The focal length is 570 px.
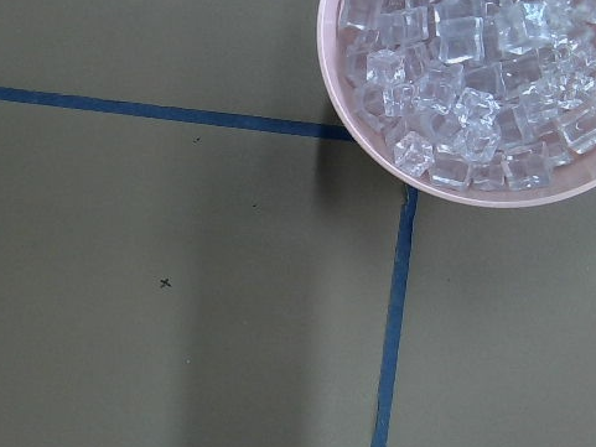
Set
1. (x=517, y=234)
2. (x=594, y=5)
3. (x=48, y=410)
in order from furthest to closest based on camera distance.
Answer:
(x=48, y=410) → (x=517, y=234) → (x=594, y=5)

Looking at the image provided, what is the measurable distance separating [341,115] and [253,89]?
12.2cm

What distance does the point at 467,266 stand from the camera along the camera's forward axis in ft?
1.329

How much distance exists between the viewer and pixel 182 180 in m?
0.427

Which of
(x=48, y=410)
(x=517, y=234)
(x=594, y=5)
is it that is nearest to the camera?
(x=594, y=5)

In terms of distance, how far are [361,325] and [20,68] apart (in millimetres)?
327

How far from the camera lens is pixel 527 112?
34.5 centimetres

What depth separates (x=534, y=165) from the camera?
348 millimetres

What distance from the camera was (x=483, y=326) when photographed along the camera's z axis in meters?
0.403

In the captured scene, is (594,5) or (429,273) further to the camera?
(429,273)

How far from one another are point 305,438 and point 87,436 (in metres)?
0.159

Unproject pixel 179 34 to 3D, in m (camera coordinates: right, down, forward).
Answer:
(-0.091, -0.145, 0.432)

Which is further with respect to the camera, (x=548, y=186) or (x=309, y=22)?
(x=309, y=22)

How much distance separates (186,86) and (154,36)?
47mm

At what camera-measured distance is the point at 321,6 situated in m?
0.325

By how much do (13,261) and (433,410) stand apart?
327mm

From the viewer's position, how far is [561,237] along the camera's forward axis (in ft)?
1.311

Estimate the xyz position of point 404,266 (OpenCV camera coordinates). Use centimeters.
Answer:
(7.6, 3.1, 40.9)

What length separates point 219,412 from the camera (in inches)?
16.47

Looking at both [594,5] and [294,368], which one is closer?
[594,5]

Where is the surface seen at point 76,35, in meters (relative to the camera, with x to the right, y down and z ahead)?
(-0.172, -0.146, 0.440)

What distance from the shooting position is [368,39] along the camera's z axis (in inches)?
14.22

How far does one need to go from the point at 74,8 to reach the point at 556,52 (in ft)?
1.154
